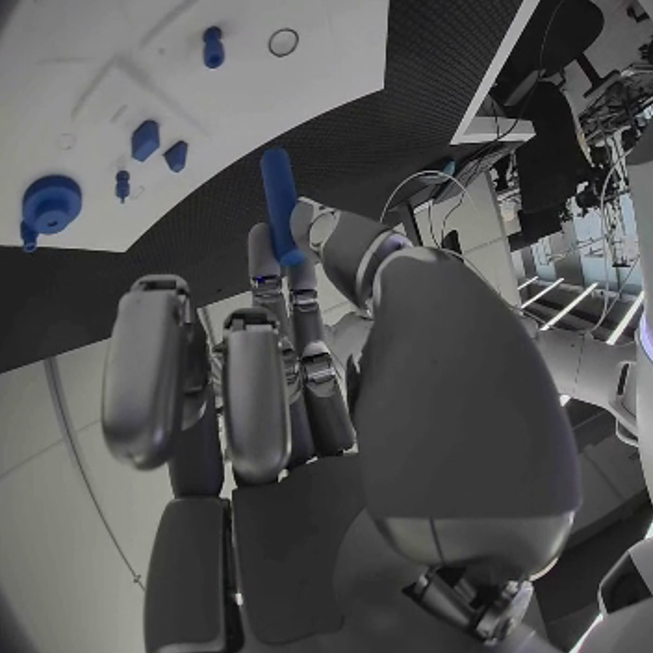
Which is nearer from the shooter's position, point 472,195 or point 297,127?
point 297,127

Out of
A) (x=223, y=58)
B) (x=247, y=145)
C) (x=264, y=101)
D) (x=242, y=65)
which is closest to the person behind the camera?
(x=223, y=58)

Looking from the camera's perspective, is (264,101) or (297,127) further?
(297,127)

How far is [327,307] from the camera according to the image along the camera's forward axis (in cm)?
150.0

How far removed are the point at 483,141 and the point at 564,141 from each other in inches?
36.80

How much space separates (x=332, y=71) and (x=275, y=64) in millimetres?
58

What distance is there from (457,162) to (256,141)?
54.1 centimetres

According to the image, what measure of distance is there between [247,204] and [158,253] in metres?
0.171

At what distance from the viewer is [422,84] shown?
0.227 m

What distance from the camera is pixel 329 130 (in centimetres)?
27.5

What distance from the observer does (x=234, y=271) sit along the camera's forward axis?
734 mm

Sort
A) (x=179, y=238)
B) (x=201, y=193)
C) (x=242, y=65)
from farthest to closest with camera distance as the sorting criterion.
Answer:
(x=179, y=238)
(x=201, y=193)
(x=242, y=65)

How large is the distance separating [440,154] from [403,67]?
0.328 meters

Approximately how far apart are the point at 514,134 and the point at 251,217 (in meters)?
0.661

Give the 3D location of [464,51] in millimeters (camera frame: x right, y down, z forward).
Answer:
(141, -240, 176)

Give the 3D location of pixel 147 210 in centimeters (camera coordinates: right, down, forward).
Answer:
(-21.9, -10.6, 24.8)

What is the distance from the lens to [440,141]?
0.396 meters

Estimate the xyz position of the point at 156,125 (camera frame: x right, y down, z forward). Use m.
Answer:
(-0.138, -0.121, 0.147)

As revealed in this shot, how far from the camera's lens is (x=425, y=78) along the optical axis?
8.59 inches

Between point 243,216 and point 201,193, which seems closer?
point 201,193

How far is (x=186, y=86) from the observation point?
133 mm

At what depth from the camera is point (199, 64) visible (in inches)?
4.78

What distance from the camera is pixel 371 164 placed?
41.1cm
